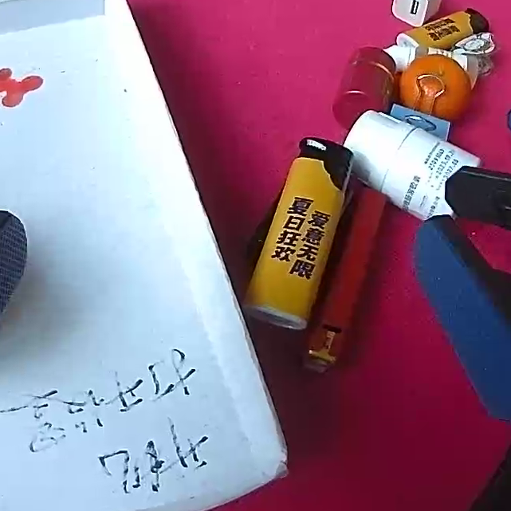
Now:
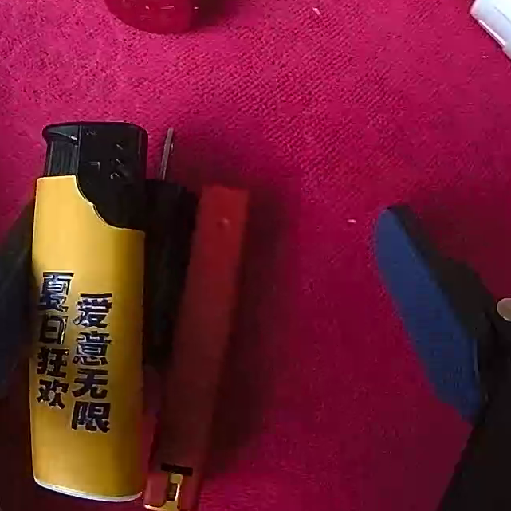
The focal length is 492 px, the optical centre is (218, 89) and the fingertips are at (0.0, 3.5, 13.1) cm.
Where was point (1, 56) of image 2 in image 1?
[259, 139]
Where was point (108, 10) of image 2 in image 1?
[332, 115]
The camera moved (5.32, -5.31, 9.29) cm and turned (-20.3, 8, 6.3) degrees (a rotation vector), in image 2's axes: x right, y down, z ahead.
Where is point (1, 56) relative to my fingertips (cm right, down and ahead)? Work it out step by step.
Same point in image 1: (259, 139)
Lens distortion: too large to triangulate
Estimated depth ~ 14.6 cm
Right of the camera ~ -6.9 cm
Down from the camera ~ -1.0 cm
From the fingertips = (right, down, depth) - fingertips = (-6.9, -1.0, 14.6) - (0.0, 3.5, 13.1) = (-6.9, -4.5, 1.5) cm
Between the fingers? no
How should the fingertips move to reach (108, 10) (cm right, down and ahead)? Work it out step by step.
Same point in image 1: (332, 115)
Lens distortion: small
Corrected for the turn = (332, 115) rotated by (20.3, -8, -6.3) degrees = (257, -72)
Disparity in x = 257 - 108 = 149 px
Pixels from centre = 257 - 218 = 39 px
Depth = (focal length * move right - pixels from centre * move ahead) / disparity = (492 * 5.32 - 39 * 9.29) / 149 = (2617.44 - 362.31) / 149 = 2255.13 / 149 = 15.1 cm
Right of the camera = (x - centre x) * depth / focal length = (108 - 218) * 15.1 / 492 = -3.4 cm
Down from the camera = (y - centre y) * depth / focal length = (10 - 89) * 15.1 / 492 = -2.4 cm
From the fingertips = (right, down, depth) - fingertips = (-3.4, -2.4, 15.1) - (0.0, 3.5, 13.1) = (-3.4, -5.9, 2.0) cm
Between the fingers? no
